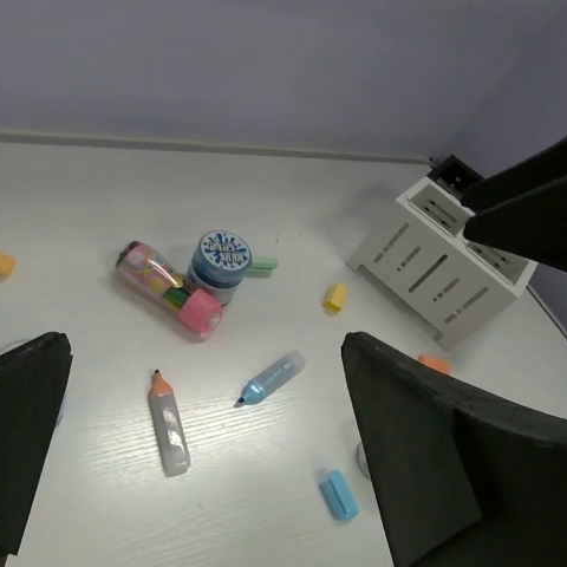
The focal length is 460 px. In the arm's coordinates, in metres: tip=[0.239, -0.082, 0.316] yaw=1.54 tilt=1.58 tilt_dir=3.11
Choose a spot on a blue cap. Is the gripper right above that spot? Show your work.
Blue cap: at (341, 502)
Where the gripper would land: (107, 538)
Error right in the picture ≈ 0.216 m
Error up in the picture ≈ 0.040 m
Picture right, in the arm's axes = (cos(yaw), sin(yaw)) = (cos(1.54), sin(1.54)) = (0.031, 1.000)
Picture up, in the arm's axes = (-sin(yaw), cos(yaw)) = (-1.000, 0.031)
Move = error right × picture right + error up × picture up = 0.216 × (0.031, 1.000) + 0.040 × (-1.000, 0.031) = (-0.033, 0.217) m
Goal = tip + move = (0.239, -0.082) + (-0.033, 0.217) = (0.206, 0.135) m
Distance to move = √((-0.033)² + 0.217²) = 0.219 m
Lined up (within 0.02 m)? 0.219 ≥ 0.02, so no
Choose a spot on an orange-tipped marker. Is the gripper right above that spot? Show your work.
Orange-tipped marker: at (165, 416)
Where the gripper would land: (107, 538)
Error right in the picture ≈ 0.040 m
Error up in the picture ≈ 0.107 m
Picture right, in the arm's axes = (cos(yaw), sin(yaw)) = (cos(1.54), sin(1.54)) = (0.031, 1.000)
Picture up, in the arm's axes = (-sin(yaw), cos(yaw)) = (-1.000, 0.031)
Move = error right × picture right + error up × picture up = 0.040 × (0.031, 1.000) + 0.107 × (-1.000, 0.031) = (-0.106, 0.043) m
Goal = tip + move = (0.239, -0.082) + (-0.106, 0.043) = (0.133, -0.039) m
Distance to move = √((-0.106)² + 0.043²) = 0.114 m
Lined up (within 0.02 m)? 0.114 ≥ 0.02, so no
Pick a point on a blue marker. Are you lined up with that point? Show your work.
Blue marker: at (271, 378)
Where the gripper would land: (107, 538)
Error right in the picture ≈ 0.152 m
Error up in the picture ≈ 0.165 m
Picture right, in the arm's axes = (cos(yaw), sin(yaw)) = (cos(1.54), sin(1.54)) = (0.031, 1.000)
Picture up, in the arm's axes = (-sin(yaw), cos(yaw)) = (-1.000, 0.031)
Move = error right × picture right + error up × picture up = 0.152 × (0.031, 1.000) + 0.165 × (-1.000, 0.031) = (-0.160, 0.157) m
Goal = tip + move = (0.239, -0.082) + (-0.160, 0.157) = (0.079, 0.075) m
Distance to move = √((-0.160)² + 0.157²) = 0.224 m
Lined up (within 0.02 m)? 0.224 ≥ 0.02, so no
